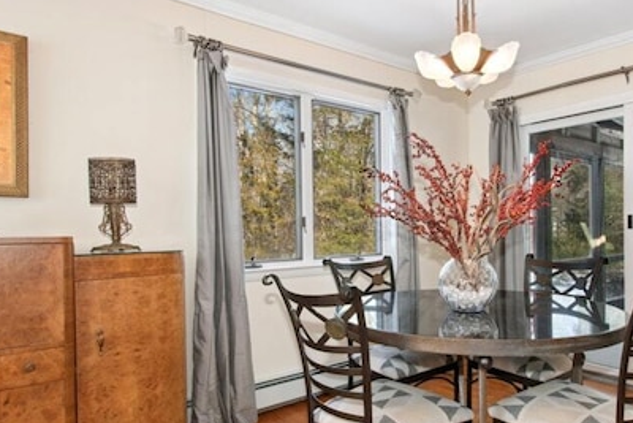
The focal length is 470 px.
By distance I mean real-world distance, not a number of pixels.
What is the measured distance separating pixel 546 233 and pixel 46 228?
11.3ft

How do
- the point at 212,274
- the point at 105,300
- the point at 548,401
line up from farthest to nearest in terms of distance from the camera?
the point at 212,274, the point at 105,300, the point at 548,401

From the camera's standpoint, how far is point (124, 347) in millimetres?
2132

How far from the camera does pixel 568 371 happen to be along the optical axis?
2.09 m

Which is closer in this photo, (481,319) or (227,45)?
(481,319)

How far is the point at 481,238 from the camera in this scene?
1856 millimetres

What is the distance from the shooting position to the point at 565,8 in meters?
2.79

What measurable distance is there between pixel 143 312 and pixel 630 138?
3.26 m

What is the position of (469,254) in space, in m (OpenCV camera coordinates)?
(0.64, 0.18, 1.89)

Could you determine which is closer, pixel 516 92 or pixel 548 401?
pixel 548 401

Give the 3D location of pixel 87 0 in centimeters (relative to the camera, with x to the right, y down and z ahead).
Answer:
(-115, -108, 260)

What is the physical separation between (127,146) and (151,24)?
0.71 metres

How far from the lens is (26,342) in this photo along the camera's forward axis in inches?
76.5

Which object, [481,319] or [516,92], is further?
[516,92]

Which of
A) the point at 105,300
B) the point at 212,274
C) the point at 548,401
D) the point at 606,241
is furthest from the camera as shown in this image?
the point at 606,241

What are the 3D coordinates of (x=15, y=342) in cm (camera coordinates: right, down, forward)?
(-110, 49, 193)

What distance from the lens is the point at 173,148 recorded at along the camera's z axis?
2.81 meters

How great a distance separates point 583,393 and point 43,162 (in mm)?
2635

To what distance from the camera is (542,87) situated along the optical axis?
3580 millimetres

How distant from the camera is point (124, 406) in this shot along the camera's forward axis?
213cm

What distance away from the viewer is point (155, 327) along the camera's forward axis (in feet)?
7.25

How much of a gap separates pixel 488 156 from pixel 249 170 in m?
2.09

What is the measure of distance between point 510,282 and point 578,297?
4.39ft
